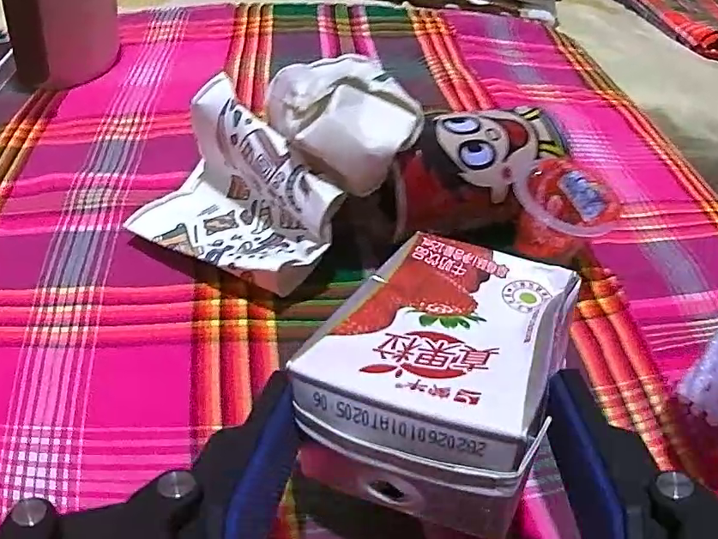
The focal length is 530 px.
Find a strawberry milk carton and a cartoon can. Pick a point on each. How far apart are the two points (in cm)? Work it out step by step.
Strawberry milk carton: at (439, 349), depth ≈ 11.1 cm
Cartoon can: at (473, 169), depth ≈ 20.1 cm
Gap in the image plane ≈ 5.3 cm
Depth gap = 20.1 - 11.1 = 9.0 cm
Straight-line distance = √(gap in the image plane² + depth gap²) = √(5.3² + 9.0²) = 10.4 cm
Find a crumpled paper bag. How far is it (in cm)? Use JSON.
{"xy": [268, 178], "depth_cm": 18.8}
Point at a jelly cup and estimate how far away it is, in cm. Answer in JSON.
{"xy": [566, 202], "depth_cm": 20.6}
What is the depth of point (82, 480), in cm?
12.7
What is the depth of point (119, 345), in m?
0.16
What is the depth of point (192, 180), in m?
0.22
